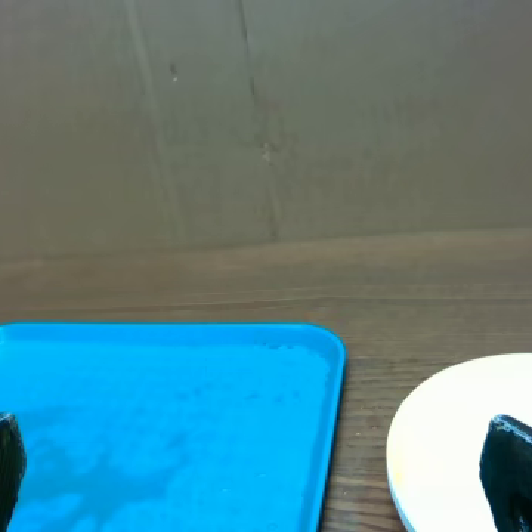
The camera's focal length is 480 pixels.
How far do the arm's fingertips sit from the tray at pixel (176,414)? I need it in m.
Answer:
approx. 0.298 m
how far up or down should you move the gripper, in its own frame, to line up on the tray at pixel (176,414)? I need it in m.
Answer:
down: 0.192 m
